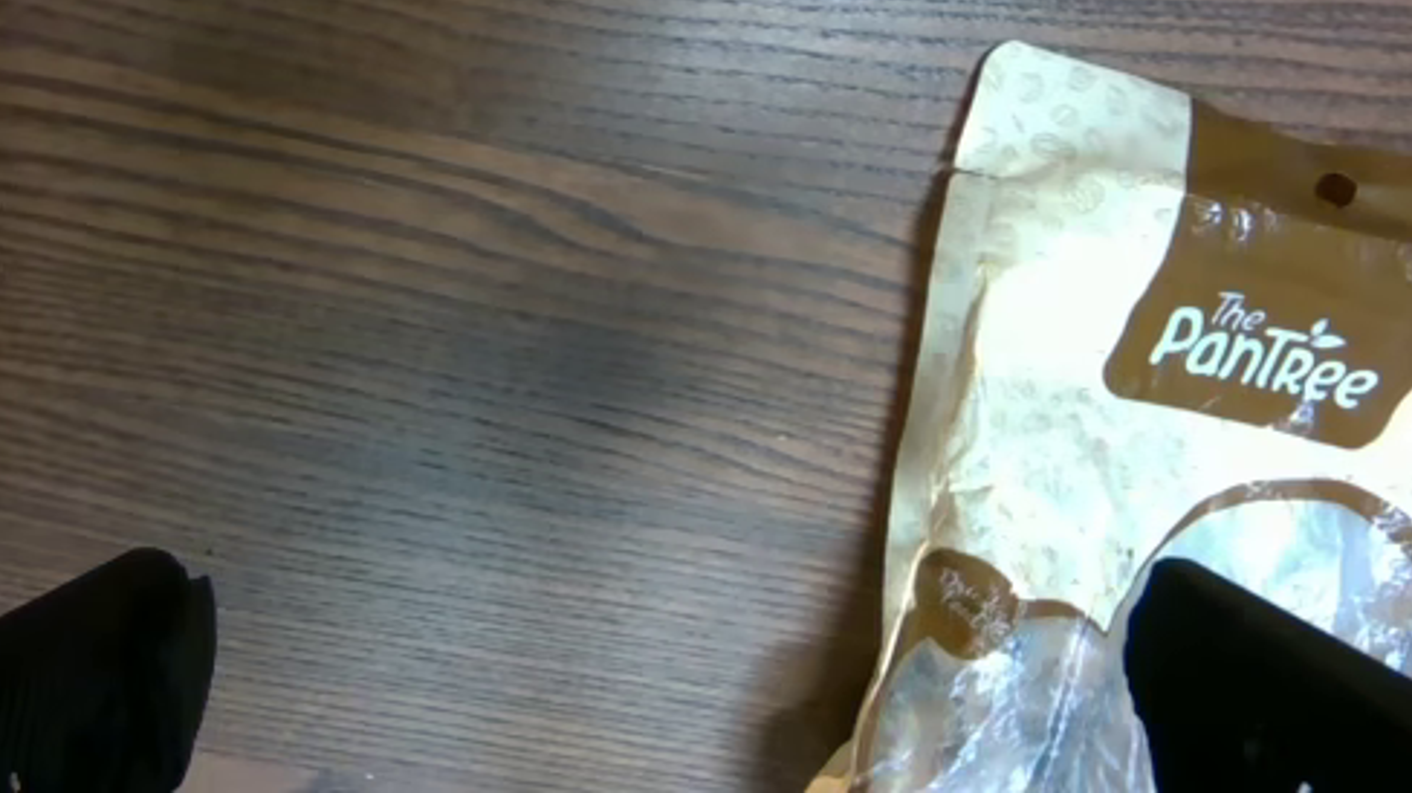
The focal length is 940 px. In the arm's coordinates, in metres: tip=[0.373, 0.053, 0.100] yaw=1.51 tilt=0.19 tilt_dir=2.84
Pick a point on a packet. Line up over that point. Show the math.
Packet: at (1242, 374)
Going straight down, the gripper lands at: (616, 299)
Error right in the picture ≈ 0.130 m
Error up in the picture ≈ -0.012 m
Picture right, in the arm's axes = (cos(yaw), sin(yaw)) = (cos(1.51), sin(1.51)) = (0.061, 0.998)
Picture up, in the arm's axes = (-sin(yaw), cos(yaw)) = (-0.998, 0.061)
Move = error right * picture right + error up * picture up = 0.130 * (0.061, 0.998) + (-0.012) * (-0.998, 0.061) = (0.020, 0.129) m
Goal = tip + move = (0.373, 0.053) + (0.020, 0.129) = (0.393, 0.182) m
Length of the move = sqrt(0.020^2 + 0.129^2) = 0.131 m
Already lined up (within 0.02 m)? 0.131 >= 0.02, so no
